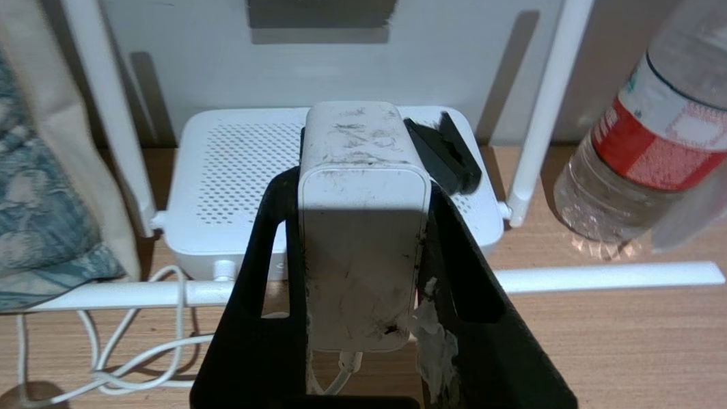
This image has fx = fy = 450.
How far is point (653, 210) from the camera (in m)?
0.266
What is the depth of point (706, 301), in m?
0.287
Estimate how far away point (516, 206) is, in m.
0.288
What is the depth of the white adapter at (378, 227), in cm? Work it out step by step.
True size ≈ 3.1 cm
Endpoints: (299, 227), (424, 227)
Size in the image = 424 - 299 = 125 px
Distance from the camera = focal length · true size / size in the image = 450 · 3.1 / 125 = 11.2 cm
